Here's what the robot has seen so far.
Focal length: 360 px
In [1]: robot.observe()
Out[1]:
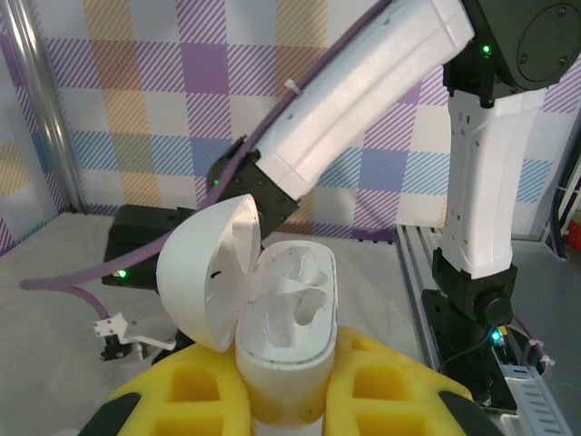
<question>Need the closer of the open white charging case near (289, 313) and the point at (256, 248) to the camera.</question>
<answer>the open white charging case near (289, 313)</answer>
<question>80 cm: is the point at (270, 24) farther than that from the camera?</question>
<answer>no</answer>
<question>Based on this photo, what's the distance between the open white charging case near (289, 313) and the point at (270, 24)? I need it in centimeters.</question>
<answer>about 64.6 cm</answer>
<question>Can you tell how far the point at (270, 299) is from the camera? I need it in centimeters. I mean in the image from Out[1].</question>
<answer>about 7.7 cm</answer>
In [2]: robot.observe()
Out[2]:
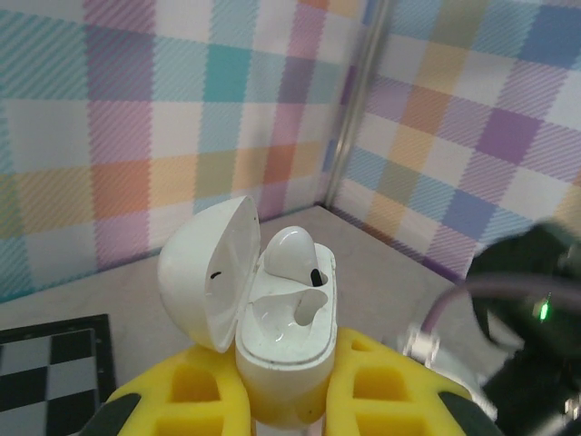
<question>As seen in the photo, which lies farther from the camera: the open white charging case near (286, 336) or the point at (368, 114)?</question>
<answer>the point at (368, 114)</answer>
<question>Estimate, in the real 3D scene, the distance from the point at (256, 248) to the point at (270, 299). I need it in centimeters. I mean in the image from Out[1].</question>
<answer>about 2.1 cm</answer>
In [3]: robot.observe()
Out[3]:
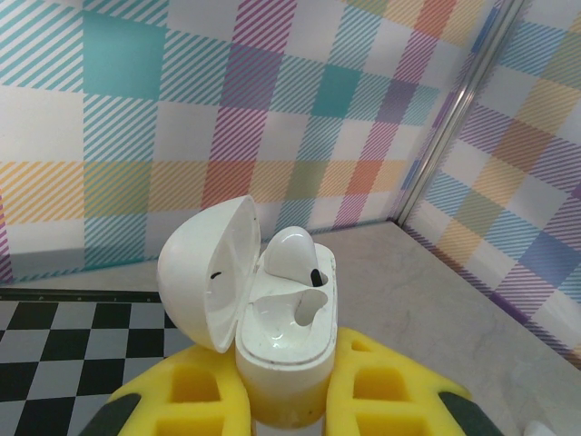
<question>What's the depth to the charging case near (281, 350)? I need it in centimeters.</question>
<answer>about 6.5 cm</answer>
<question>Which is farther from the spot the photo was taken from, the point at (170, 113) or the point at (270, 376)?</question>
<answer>the point at (170, 113)</answer>
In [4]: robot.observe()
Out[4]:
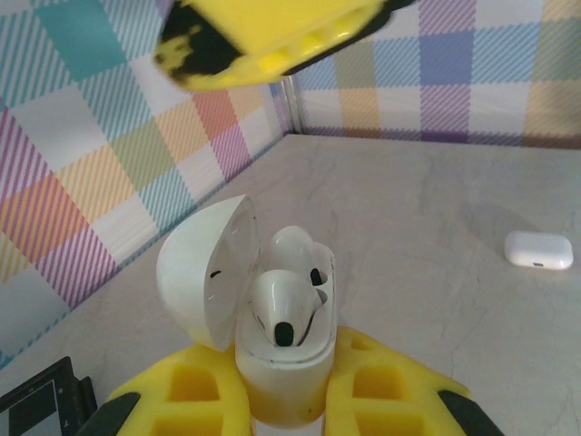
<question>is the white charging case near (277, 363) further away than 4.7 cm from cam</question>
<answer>yes</answer>
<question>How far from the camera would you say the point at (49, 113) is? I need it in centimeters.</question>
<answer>about 45.5 cm</answer>
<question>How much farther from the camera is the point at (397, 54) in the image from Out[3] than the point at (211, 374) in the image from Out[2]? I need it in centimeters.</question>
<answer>59.0 cm</answer>
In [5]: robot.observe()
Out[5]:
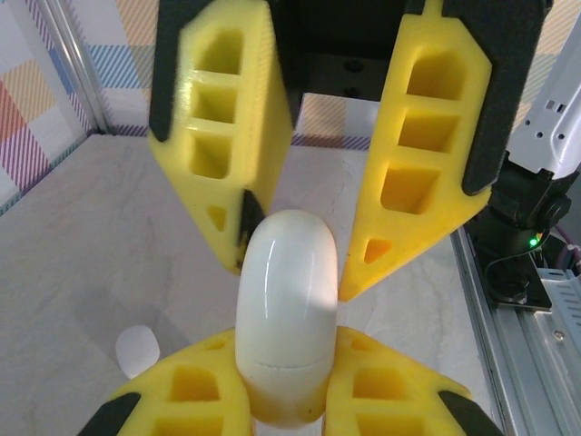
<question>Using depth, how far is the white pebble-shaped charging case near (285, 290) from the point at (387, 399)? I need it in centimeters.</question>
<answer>about 3.2 cm</answer>
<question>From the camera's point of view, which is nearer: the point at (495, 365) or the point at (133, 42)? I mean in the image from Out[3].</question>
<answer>the point at (133, 42)</answer>
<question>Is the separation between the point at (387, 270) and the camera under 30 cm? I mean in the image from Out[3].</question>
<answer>no</answer>
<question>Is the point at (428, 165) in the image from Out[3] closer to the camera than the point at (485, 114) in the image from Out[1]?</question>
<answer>no</answer>
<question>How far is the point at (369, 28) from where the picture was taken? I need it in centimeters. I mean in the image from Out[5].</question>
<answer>about 10.8 cm</answer>
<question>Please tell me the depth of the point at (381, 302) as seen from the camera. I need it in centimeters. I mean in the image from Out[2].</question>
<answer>about 63.0 cm</answer>
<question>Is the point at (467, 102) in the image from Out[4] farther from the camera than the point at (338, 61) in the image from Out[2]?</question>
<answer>no</answer>
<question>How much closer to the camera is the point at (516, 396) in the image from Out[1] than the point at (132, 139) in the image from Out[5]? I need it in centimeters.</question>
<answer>33.4 cm</answer>
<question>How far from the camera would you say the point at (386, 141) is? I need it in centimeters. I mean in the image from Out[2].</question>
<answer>about 85.5 cm</answer>
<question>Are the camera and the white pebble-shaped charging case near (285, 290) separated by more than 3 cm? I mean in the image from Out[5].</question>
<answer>yes</answer>
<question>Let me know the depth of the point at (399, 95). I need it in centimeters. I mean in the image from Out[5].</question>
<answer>about 7.2 cm</answer>
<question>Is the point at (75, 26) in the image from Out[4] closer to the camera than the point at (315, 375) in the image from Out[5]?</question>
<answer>no</answer>
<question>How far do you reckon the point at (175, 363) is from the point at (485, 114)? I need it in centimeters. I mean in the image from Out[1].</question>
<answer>about 31.1 cm</answer>
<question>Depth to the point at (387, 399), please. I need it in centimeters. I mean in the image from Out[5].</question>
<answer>about 7.0 cm</answer>
